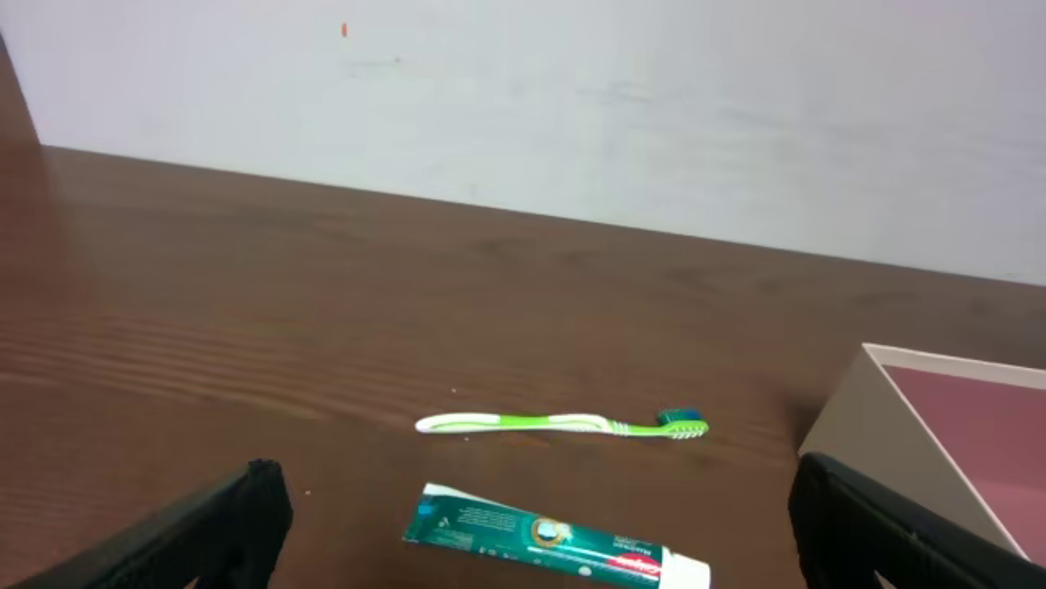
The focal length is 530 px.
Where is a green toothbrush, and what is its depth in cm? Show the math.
Pixel: (680, 422)
Edges: (415, 424), (706, 424)
Span in pixels = 706 - 415 = 291 px
Actual span ≈ 18.9 cm
Depth = focal length · actual span / span in pixels = 530 · 18.9 / 291 = 34.4 cm
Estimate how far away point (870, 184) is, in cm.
57.9
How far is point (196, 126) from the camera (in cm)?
57.3
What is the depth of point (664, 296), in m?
0.495
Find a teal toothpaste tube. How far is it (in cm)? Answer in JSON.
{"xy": [463, 522], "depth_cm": 26.0}
